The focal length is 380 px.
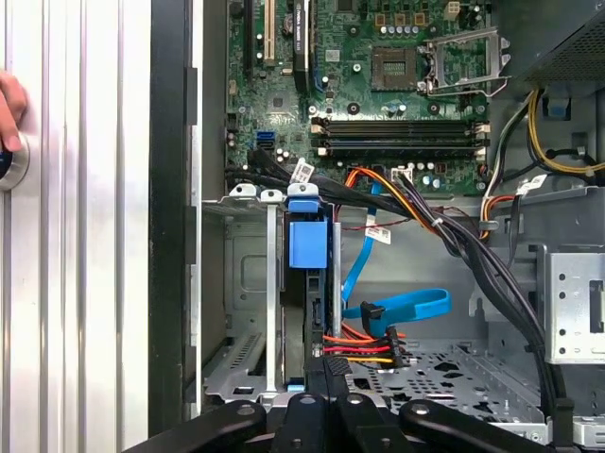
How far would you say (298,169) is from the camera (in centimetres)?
28.1

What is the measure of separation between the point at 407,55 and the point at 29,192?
0.401m

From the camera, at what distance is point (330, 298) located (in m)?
0.222

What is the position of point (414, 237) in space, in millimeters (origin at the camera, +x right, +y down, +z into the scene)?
(112, 6, 367)

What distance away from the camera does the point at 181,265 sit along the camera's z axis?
7.81 inches

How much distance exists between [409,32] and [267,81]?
142mm

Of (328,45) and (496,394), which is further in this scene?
(328,45)

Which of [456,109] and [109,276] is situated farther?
[109,276]

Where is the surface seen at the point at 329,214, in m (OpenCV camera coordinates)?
(0.017, -0.010, 0.224)

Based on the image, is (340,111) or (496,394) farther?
(340,111)

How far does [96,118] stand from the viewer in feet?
1.255

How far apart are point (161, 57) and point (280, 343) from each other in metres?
0.172

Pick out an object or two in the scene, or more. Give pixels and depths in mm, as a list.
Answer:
- drive cage [248, 312]: 369 mm
- disk [312, 312]: 217 mm

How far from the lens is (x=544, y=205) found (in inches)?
10.25

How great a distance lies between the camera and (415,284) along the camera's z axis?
0.366 m

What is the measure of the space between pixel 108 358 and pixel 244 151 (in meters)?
0.251

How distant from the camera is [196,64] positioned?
0.672 feet

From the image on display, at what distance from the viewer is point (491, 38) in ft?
1.071
